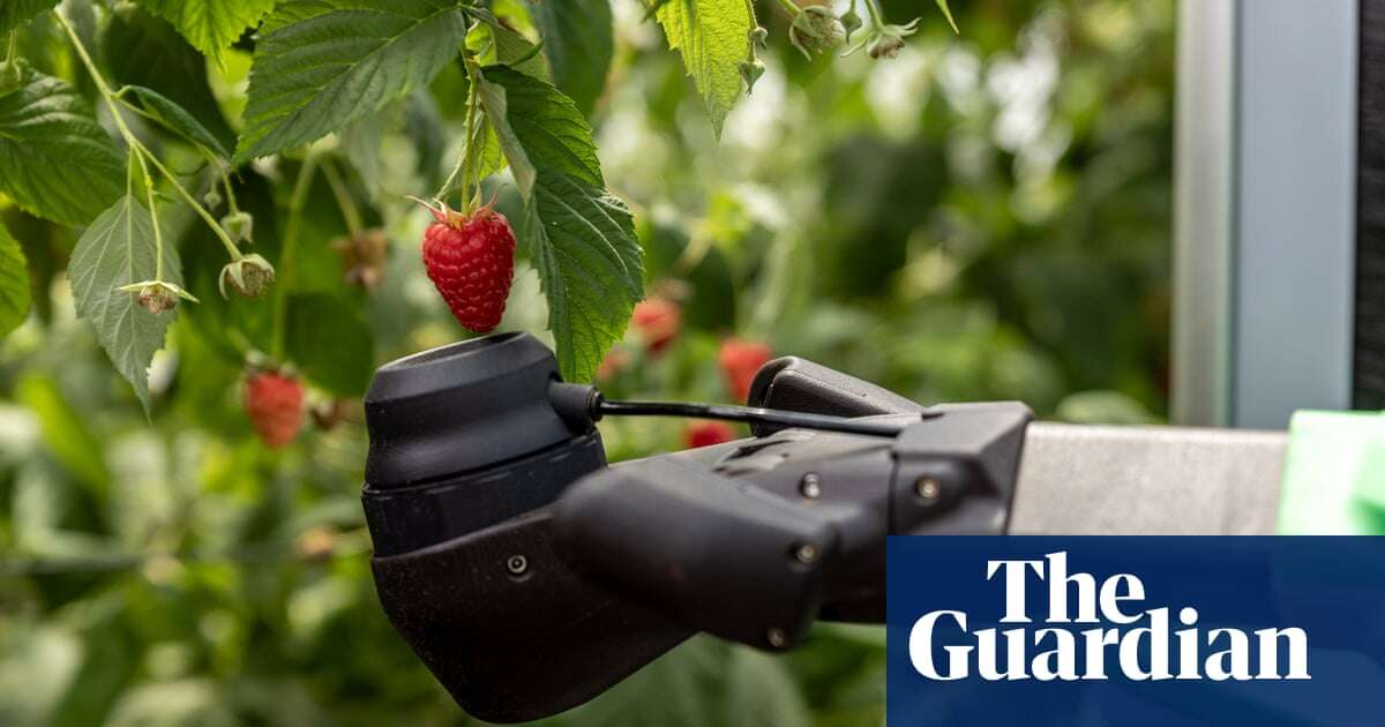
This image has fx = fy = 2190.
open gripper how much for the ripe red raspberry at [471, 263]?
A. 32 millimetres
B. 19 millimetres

B.

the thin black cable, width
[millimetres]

3 millimetres

